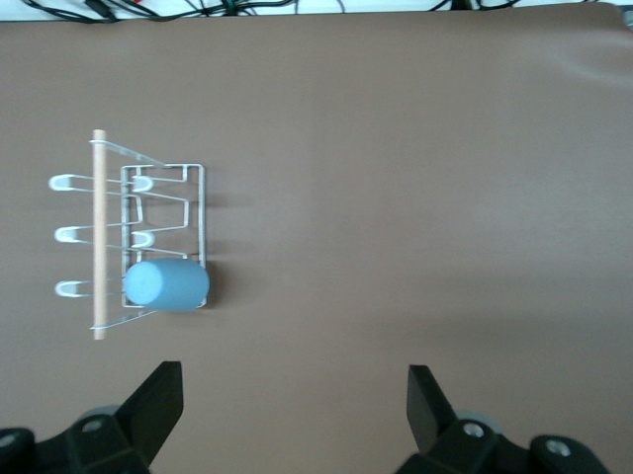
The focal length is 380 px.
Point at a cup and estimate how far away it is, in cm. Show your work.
Pixel: (166, 284)
Edges: (166, 258), (166, 310)
Span in the image = 310 - 258 = 52 px
Real span: about 6.8 cm
Distance = focal length * real span / span in the image = 380 * 6.8 / 52 = 49.7 cm
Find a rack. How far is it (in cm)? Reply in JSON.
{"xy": [202, 212], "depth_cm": 61.6}
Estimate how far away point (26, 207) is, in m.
0.63
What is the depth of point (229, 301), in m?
0.61
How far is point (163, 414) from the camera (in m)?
0.13
